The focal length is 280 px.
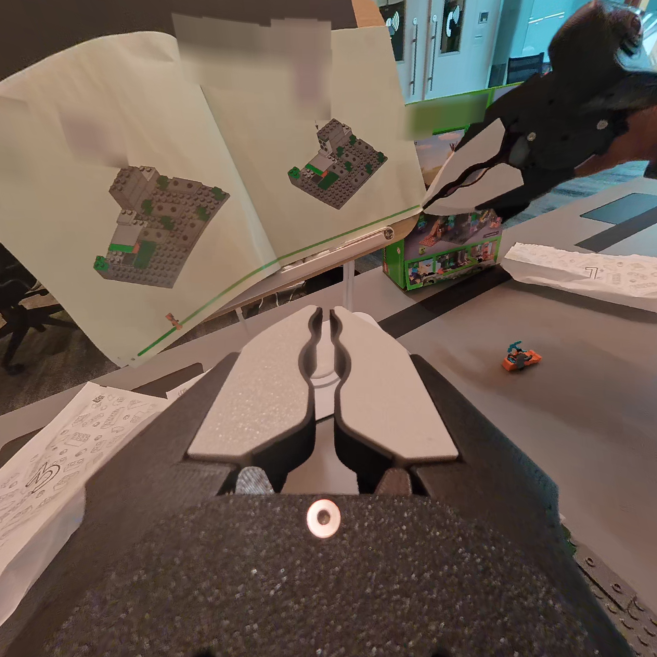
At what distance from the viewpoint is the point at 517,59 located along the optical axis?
2701 mm

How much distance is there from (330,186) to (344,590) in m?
0.285

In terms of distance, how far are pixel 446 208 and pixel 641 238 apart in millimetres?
639

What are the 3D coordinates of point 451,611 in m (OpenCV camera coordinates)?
(0.018, 0.041, 0.040)

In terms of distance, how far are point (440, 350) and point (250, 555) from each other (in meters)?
0.378

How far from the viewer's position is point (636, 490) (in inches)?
9.28

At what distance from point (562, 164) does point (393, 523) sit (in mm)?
293

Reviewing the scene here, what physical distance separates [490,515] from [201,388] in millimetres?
76

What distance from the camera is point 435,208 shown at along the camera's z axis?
29.5cm

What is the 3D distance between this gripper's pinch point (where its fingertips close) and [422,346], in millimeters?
287

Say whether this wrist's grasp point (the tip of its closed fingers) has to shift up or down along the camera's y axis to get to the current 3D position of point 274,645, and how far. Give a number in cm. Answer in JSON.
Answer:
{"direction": "down", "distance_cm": 5.1}

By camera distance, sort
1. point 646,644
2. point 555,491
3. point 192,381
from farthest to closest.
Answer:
1. point 192,381
2. point 555,491
3. point 646,644

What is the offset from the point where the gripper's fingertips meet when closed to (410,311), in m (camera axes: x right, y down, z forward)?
(0.138, -0.019, 0.314)

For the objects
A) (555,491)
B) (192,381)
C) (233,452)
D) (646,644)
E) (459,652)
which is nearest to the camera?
(459,652)

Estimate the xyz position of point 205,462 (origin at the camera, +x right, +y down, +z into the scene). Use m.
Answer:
(-0.028, 0.030, 0.062)

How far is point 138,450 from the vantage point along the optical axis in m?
0.063

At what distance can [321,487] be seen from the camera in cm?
27.1

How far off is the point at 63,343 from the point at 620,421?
2.502 meters

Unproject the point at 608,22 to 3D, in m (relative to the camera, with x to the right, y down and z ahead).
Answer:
(0.138, -0.151, 0.136)

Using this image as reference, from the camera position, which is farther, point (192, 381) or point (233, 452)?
point (192, 381)

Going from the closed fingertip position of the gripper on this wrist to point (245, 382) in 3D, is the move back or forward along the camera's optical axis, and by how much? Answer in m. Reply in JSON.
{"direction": "back", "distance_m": 0.061}

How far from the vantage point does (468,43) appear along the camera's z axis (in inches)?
173.01

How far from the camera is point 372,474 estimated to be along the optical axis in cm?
7.0

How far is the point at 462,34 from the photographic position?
4286mm

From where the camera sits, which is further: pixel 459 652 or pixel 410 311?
pixel 410 311

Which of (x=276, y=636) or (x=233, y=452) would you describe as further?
(x=233, y=452)

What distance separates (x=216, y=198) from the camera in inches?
7.71
